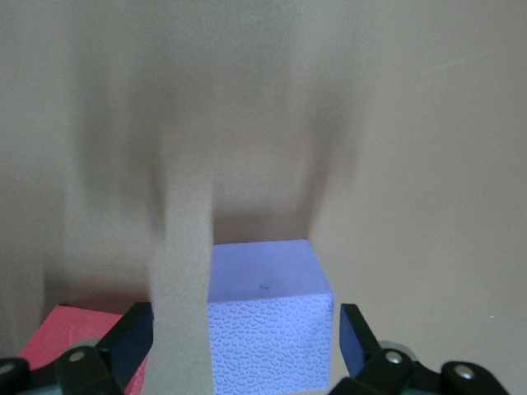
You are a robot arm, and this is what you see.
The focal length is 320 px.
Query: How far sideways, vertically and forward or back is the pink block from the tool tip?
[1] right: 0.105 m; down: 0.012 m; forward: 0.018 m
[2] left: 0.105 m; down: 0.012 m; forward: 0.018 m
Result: 2
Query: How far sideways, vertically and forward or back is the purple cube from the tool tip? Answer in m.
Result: right: 0.012 m; up: 0.018 m; back: 0.020 m
